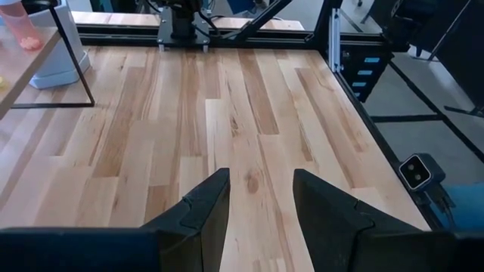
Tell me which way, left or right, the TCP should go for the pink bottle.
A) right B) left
B)
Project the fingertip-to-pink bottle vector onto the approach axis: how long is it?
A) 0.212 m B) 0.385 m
A)
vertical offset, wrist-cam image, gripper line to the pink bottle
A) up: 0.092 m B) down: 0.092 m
A)
